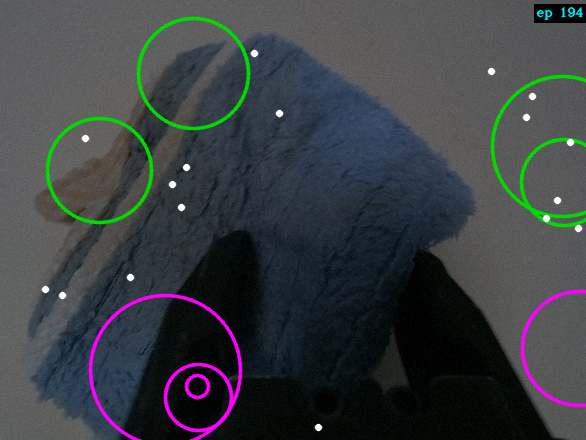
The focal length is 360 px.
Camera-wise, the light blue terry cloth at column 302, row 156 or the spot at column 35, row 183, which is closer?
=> The light blue terry cloth at column 302, row 156.
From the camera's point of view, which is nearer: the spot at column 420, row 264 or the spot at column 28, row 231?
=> The spot at column 420, row 264.
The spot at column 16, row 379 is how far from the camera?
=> 11.6 centimeters.
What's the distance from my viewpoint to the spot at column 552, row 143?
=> 17.6 centimeters.
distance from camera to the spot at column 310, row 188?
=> 9.8 centimeters.
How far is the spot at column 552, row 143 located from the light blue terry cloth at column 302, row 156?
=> 14.7 centimeters.
